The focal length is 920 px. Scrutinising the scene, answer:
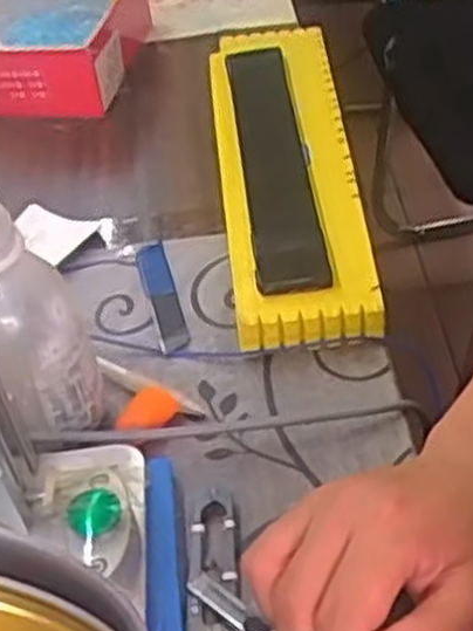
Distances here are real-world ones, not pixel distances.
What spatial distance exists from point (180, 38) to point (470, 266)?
828mm

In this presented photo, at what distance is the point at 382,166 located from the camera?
1541mm

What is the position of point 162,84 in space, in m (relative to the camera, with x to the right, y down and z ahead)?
(-0.055, -0.173, 0.749)

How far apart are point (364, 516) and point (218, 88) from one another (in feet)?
1.384

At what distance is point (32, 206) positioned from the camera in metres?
0.620

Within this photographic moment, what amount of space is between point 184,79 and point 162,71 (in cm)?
1.8

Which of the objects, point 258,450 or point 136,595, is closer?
point 136,595

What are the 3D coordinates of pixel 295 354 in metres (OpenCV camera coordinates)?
(0.033, 0.022, 0.512)

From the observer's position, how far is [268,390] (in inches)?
19.45

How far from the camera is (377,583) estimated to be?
12.71 inches

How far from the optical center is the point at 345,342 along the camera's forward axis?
0.511 m

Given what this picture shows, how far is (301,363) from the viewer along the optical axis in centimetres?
50.9

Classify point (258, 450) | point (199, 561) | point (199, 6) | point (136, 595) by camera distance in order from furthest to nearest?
point (199, 6) → point (258, 450) → point (199, 561) → point (136, 595)

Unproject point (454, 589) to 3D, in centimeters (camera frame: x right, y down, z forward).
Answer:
(8.2, 10.3, 33.3)

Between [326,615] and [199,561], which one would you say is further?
[199,561]

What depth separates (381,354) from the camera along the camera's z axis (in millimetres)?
508

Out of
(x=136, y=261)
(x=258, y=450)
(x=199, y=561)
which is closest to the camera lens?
(x=199, y=561)

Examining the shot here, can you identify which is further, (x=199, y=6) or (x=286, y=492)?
(x=199, y=6)

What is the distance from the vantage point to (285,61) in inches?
27.20

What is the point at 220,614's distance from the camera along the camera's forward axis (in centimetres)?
38.9

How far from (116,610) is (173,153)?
0.492 meters

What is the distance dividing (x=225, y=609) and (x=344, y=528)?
3.13 inches

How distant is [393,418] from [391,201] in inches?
44.57
